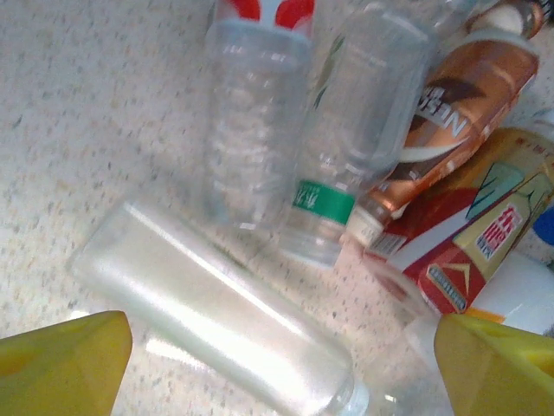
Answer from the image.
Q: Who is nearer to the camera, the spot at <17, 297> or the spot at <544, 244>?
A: The spot at <17, 297>.
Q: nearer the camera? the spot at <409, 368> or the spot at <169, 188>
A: The spot at <169, 188>.
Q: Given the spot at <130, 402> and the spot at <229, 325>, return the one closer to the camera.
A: The spot at <229, 325>.
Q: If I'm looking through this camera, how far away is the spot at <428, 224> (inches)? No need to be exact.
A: 8 inches.
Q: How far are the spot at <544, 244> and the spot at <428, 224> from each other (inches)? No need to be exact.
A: 7 inches.
